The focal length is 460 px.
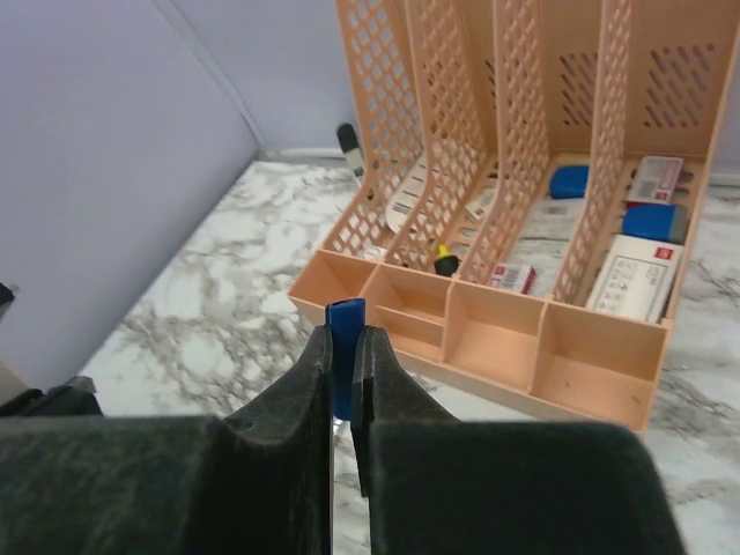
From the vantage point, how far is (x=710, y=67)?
0.399m

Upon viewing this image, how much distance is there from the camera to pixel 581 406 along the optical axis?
1.238ft

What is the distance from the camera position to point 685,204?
1.451ft

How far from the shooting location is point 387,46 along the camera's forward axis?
0.503 m

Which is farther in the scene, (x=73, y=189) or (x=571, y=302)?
(x=73, y=189)

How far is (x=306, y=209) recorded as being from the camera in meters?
0.686

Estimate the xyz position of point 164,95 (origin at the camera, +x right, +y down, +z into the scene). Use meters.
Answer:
(-0.325, -0.289, 0.708)

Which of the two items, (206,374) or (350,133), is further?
(350,133)

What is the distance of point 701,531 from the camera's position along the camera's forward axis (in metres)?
0.304

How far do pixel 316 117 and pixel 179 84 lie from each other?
0.737 feet

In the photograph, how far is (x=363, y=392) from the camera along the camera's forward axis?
0.298ft

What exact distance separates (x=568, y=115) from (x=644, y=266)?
0.202 meters

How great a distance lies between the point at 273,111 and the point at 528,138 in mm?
463

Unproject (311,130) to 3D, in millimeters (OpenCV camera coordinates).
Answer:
(-101, -249, 758)

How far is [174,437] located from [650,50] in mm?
514

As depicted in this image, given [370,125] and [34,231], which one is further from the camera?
[34,231]

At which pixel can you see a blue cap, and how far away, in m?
[345, 318], 0.140 m

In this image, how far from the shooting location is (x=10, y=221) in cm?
58.4
